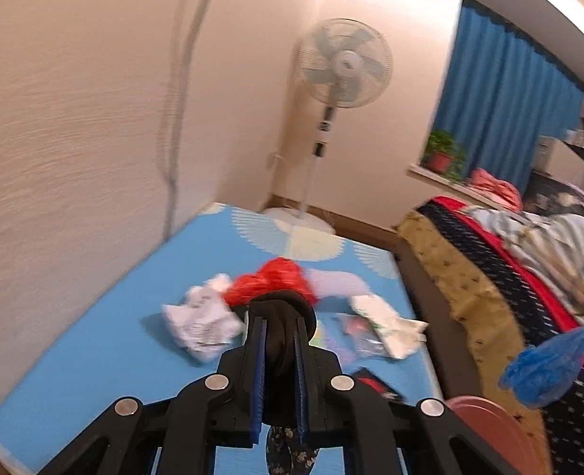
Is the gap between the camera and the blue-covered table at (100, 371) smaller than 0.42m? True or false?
true

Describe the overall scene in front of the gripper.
A black gripper points toward a blue surface with a loose group of crumpled, soft-looking items on it, in red, white and pale pink or purple. A pale wall is on the left, and a white fan stands at the back. On the right are a blue curtain, a potted plant, some piled fabrics and a red round container.

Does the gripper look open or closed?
Closed or nearly closed

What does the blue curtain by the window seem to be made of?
Fabric

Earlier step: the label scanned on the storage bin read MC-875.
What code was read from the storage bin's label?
The storage bin's label read MC-875.

